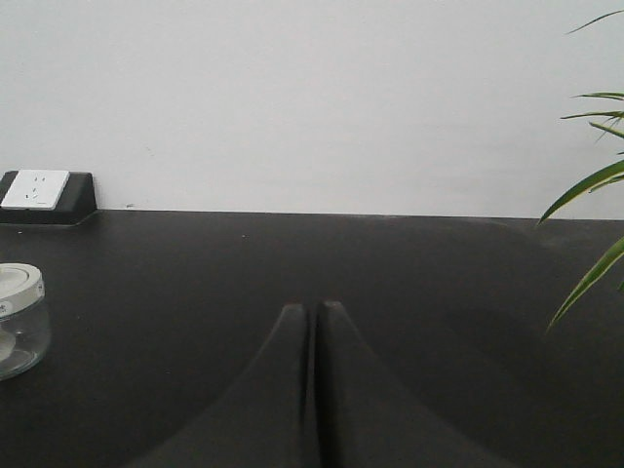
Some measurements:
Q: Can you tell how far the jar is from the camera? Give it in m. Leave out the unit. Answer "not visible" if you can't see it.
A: 0.391
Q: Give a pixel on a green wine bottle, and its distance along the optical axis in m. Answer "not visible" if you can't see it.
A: not visible
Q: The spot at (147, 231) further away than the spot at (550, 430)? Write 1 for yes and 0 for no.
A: 1
